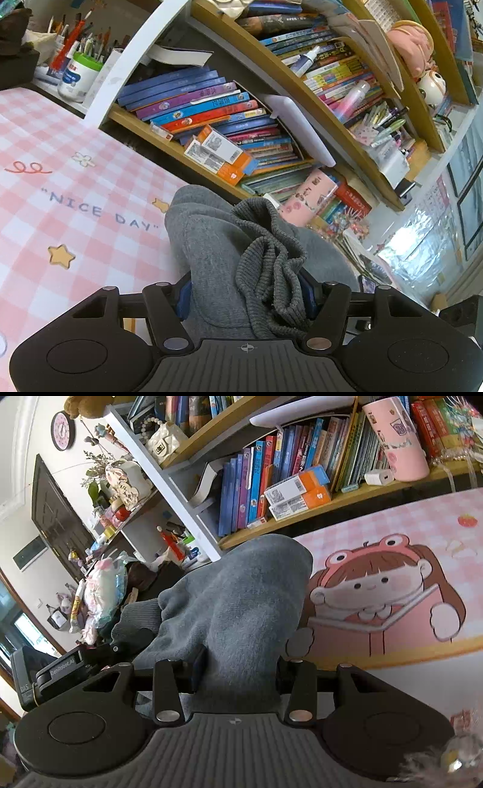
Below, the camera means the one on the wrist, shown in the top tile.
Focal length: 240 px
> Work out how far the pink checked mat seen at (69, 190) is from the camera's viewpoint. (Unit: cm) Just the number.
22.8
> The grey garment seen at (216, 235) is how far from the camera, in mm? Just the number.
144
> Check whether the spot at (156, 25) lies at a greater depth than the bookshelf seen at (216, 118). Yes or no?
no
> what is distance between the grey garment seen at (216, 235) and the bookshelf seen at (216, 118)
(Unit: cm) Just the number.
45.8
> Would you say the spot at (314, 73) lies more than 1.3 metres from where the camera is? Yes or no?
no
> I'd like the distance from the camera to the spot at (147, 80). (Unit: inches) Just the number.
18.8
